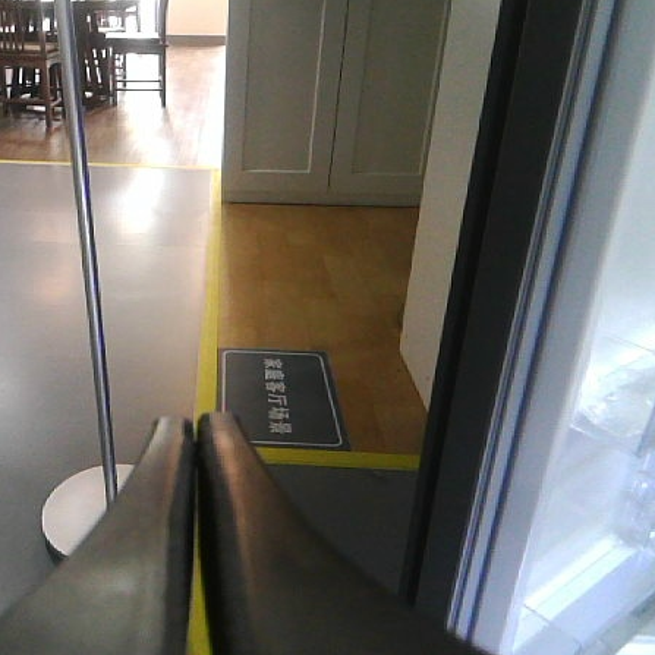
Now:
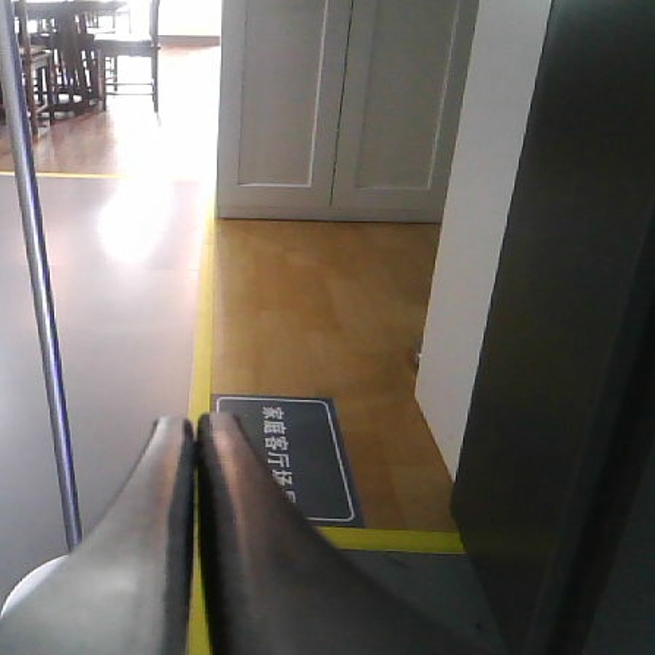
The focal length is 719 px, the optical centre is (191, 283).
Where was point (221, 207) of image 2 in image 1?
[227, 192]
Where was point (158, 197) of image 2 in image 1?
[168, 183]
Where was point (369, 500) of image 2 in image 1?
[356, 431]
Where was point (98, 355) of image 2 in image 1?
[117, 317]
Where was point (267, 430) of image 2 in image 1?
[267, 376]
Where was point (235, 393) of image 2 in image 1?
[239, 347]
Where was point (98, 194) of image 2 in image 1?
[111, 180]
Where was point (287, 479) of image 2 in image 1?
[285, 414]
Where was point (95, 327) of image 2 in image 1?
[113, 294]
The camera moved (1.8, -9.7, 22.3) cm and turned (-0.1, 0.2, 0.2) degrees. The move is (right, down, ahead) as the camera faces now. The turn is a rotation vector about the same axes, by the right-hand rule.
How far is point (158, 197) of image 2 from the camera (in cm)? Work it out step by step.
In image 1: (168, 183)
Lens distortion: small
With the camera's turn undone = (168, 183) rotated by (0.1, -0.2, -0.2) degrees = (165, 182)
Disparity in y = 182 - 197 = -15 px
Pixels from centre = 182 - 283 = -101 px
Depth = (focal length * move down - pixels from centre * move ahead) / disparity = (719 * (-9.7) - (-101) * 22.3) / (-15) = (-6974.3 - (-2252.3)) / (-15) = -4722 / (-15) = 314.8 cm
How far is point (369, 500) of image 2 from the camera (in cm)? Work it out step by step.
In image 1: (356, 431)
Lens distortion: small
With the camera's turn undone = (356, 431) rotated by (0.1, -0.2, -0.2) degrees = (354, 429)
Disparity in y = 429 - 500 = -71 px
Pixels from centre = 429 - 283 = 146 px
Depth = (focal length * move down - pixels from centre * move ahead) / disparity = (719 * (-9.7) - 146 * 22.3) / (-71) = (-6974.3 - 3255.8) / (-71) = -10230.1 / (-71) = 144.1 cm
